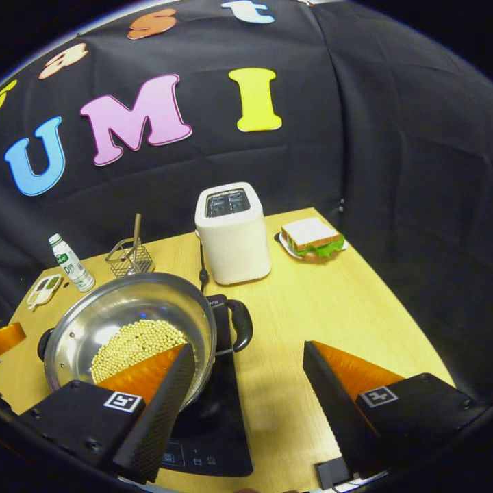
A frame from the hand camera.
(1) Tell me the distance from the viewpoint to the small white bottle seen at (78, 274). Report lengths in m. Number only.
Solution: 0.494
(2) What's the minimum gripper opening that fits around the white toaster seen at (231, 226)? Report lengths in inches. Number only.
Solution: 4.7
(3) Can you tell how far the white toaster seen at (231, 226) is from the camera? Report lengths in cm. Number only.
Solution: 37.5
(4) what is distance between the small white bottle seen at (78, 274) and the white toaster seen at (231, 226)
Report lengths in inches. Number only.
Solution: 19.2
